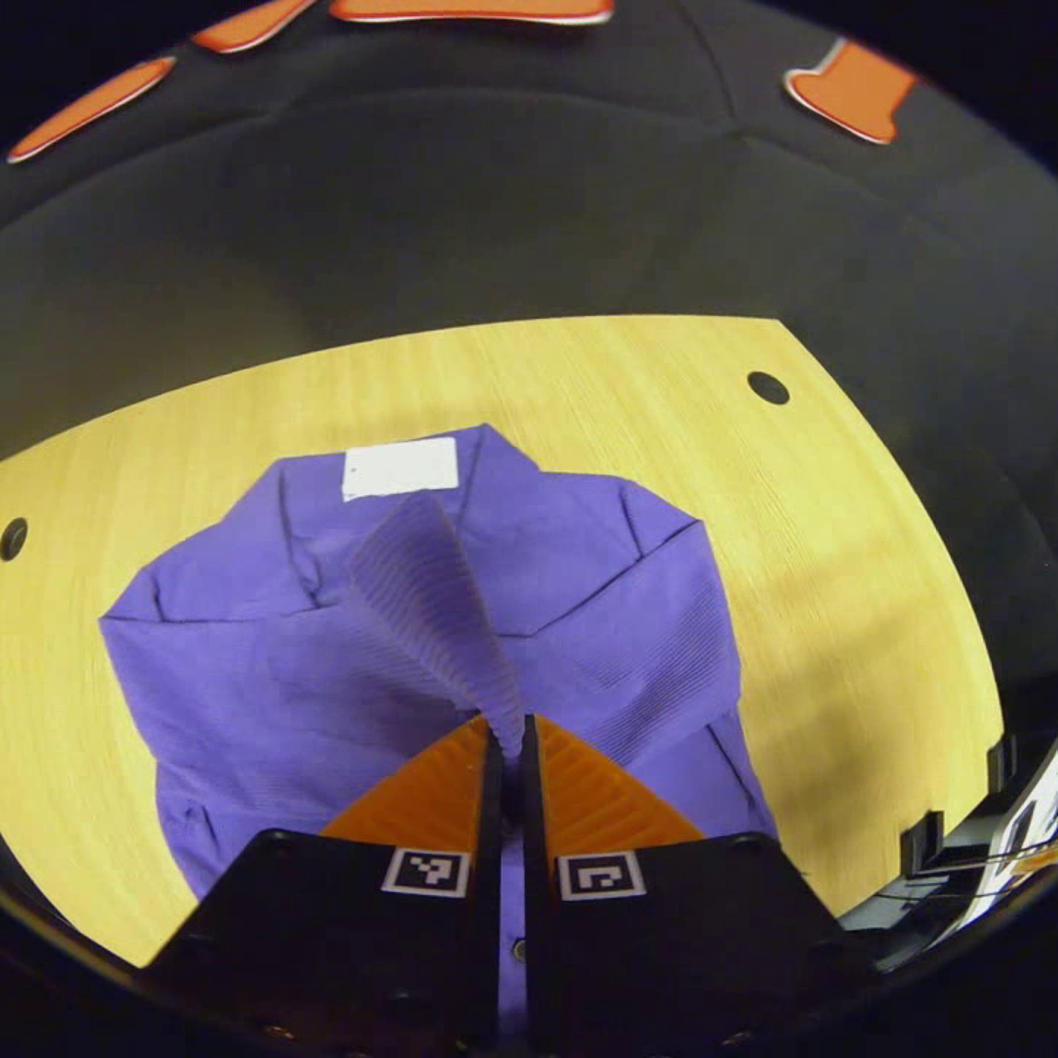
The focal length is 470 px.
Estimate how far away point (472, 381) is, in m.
0.438
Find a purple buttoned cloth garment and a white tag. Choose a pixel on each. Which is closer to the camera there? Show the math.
Purple buttoned cloth garment: pixel (341, 622), depth ≈ 30.3 cm
White tag: pixel (413, 465), depth ≈ 36.7 cm
Comparison: 30.3 < 36.7
Answer: purple buttoned cloth garment
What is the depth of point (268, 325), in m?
0.372
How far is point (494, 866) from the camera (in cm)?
6.9
